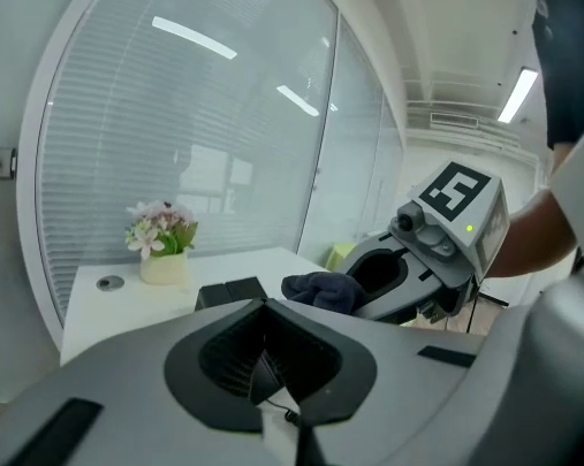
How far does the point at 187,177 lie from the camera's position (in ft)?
1.43

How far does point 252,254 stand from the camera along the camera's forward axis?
2.274 ft

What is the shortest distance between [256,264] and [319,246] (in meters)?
0.62

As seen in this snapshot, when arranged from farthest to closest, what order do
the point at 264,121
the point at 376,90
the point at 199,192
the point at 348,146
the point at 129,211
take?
the point at 376,90
the point at 348,146
the point at 264,121
the point at 199,192
the point at 129,211

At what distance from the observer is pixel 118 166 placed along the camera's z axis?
0.934 ft

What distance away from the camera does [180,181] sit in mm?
425

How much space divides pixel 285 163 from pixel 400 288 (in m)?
0.68

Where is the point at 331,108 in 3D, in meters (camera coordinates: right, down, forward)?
(0.237, -0.670, 0.817)

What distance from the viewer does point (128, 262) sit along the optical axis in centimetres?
36.0

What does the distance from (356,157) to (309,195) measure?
0.62m

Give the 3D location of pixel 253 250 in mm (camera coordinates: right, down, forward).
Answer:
(-162, 76, 736)

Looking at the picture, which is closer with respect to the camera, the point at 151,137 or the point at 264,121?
the point at 151,137

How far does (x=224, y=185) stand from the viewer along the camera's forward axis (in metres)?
0.54

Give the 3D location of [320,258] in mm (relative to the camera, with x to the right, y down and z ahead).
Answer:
(204, 179, 1238)

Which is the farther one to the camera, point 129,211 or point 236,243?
point 236,243

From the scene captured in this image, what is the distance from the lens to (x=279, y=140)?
644 mm

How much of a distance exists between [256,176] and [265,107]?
0.27 m

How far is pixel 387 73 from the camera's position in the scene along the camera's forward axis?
142.3 cm

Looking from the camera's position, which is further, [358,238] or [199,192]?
[358,238]

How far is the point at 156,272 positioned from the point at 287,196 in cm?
60.3

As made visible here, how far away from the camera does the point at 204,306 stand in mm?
238

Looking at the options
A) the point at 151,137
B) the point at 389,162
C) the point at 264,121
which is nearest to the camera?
the point at 151,137

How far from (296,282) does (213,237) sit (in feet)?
1.63
